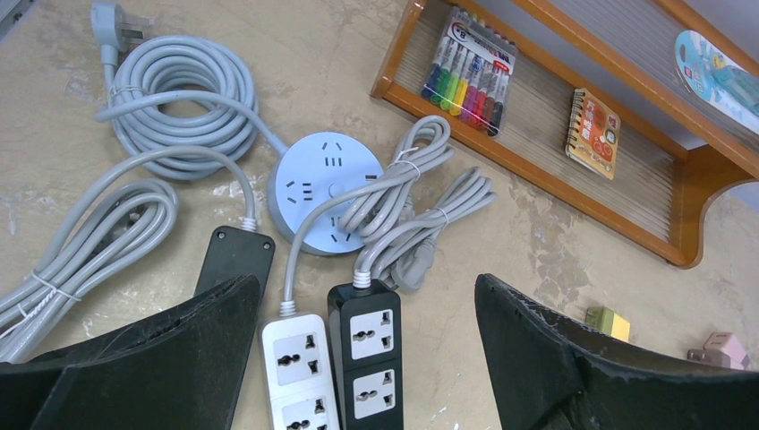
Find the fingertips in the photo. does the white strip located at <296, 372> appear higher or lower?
lower
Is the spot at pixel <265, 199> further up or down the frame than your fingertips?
up
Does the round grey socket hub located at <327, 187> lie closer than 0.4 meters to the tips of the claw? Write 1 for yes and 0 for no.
1
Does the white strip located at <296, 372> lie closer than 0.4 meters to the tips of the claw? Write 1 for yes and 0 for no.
1
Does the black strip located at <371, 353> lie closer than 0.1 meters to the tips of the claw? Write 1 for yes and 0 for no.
0
